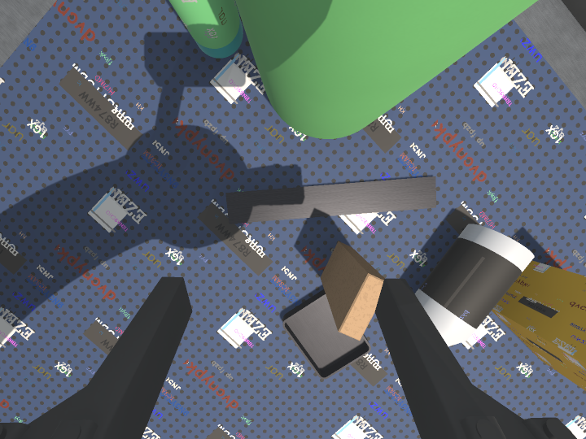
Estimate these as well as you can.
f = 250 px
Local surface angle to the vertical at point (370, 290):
90 deg
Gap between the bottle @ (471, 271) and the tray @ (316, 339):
26 mm
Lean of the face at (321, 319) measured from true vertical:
90 deg
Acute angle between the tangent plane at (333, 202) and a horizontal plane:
0 deg
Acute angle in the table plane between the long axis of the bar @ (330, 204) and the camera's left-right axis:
4 deg
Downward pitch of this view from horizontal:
83 deg
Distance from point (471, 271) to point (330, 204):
124 mm
